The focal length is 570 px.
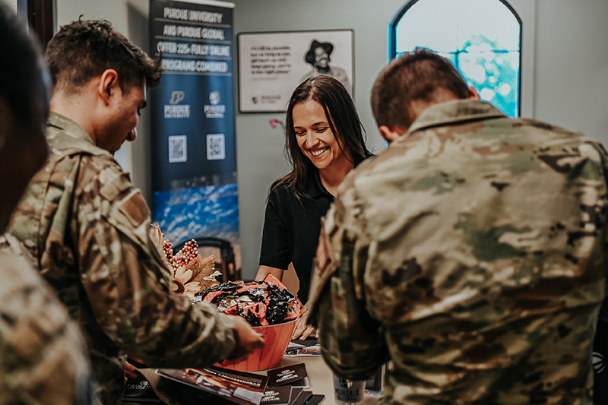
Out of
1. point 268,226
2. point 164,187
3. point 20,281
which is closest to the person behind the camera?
point 20,281

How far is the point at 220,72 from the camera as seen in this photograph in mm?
4781

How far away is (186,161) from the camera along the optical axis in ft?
15.3

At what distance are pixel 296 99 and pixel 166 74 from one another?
2.39 m

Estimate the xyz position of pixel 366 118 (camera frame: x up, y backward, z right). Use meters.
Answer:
(0.81, -5.44, 0.60)

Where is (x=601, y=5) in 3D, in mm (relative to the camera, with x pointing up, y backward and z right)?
(1751, -5039, 2647)

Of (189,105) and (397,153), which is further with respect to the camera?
(189,105)

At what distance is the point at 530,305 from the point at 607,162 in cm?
30

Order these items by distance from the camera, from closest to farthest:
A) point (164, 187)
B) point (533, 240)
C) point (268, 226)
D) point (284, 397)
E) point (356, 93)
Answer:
point (533, 240)
point (284, 397)
point (268, 226)
point (164, 187)
point (356, 93)

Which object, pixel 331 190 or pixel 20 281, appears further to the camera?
pixel 331 190

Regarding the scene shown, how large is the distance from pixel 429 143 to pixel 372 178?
4.5 inches

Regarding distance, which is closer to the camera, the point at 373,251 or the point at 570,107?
the point at 373,251

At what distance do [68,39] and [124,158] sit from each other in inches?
131

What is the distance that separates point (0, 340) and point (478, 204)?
28.0 inches

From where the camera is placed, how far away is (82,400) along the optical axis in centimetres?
44

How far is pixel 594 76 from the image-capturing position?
16.8ft

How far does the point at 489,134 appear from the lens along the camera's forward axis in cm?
95

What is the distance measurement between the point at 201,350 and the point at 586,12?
521 centimetres

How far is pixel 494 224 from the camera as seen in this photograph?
901 mm

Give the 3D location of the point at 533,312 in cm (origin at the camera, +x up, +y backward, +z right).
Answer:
(-18, -91, 37)

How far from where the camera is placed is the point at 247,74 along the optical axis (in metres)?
5.49

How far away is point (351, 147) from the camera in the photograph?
94.3 inches

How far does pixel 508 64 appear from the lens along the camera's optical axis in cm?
523
